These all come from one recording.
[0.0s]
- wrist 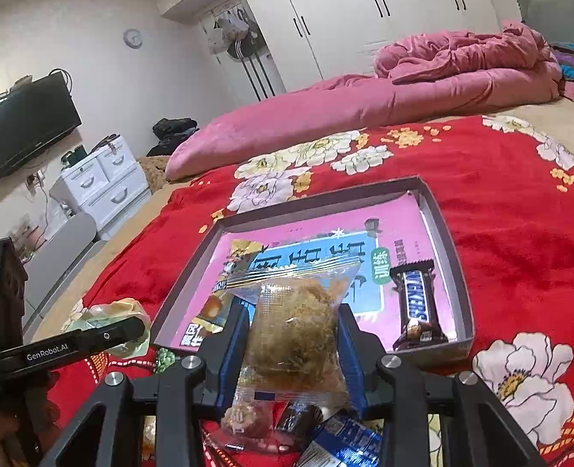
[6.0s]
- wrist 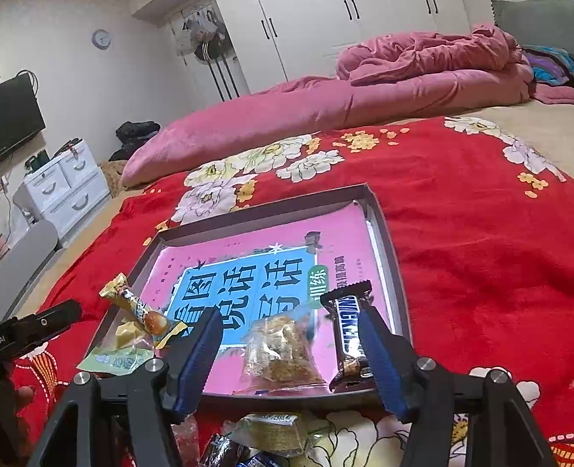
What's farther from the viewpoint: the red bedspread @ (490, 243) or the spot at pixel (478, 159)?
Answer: The spot at pixel (478, 159).
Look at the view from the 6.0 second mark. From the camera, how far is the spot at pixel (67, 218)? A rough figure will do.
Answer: 114 cm.
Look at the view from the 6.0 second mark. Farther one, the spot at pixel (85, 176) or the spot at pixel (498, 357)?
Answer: The spot at pixel (85, 176).
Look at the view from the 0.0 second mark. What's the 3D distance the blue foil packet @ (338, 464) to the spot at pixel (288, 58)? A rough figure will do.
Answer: 283 cm.
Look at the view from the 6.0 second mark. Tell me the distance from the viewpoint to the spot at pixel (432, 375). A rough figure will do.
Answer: 6 cm.
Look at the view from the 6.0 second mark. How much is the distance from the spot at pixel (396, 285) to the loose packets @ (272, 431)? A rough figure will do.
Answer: 13 cm.
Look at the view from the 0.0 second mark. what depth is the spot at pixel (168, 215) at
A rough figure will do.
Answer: 58 cm.
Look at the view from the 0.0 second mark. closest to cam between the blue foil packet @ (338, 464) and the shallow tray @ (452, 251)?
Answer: The blue foil packet.
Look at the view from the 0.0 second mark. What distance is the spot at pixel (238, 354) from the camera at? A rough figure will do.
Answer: 9 cm.
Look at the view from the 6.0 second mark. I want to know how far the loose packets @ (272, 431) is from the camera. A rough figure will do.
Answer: 12 cm.
